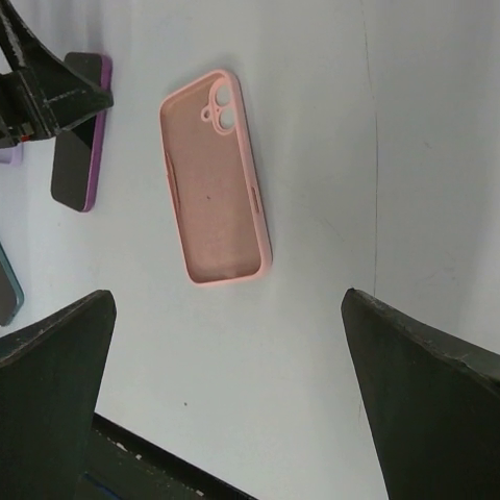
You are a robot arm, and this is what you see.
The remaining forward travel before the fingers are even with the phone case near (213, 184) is 155 mm.
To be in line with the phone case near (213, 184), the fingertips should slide 8 mm to the left.
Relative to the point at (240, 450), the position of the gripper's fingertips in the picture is higher.
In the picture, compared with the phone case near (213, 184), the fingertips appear lower.
